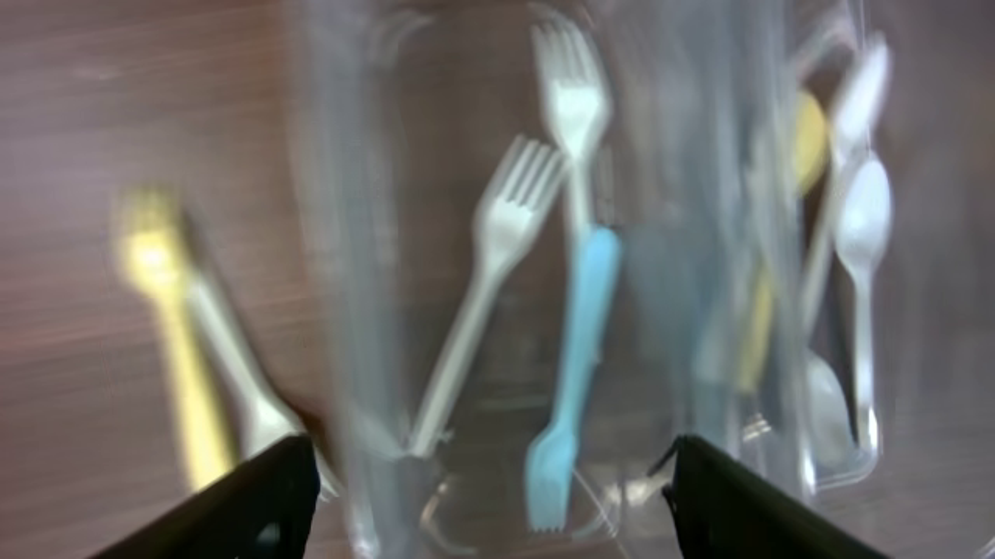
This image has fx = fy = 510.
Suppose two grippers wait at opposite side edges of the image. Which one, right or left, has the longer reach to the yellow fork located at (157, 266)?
right
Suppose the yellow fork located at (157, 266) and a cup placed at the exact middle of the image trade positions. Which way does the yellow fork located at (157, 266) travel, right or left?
right
